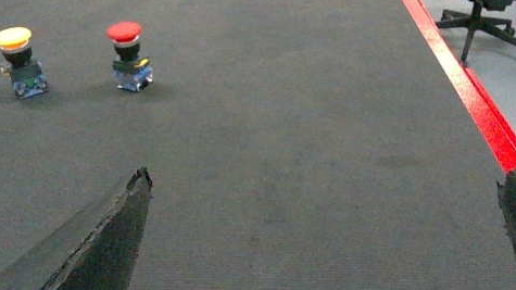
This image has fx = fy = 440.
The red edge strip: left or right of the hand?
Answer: right
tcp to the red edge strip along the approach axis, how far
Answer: 277 mm
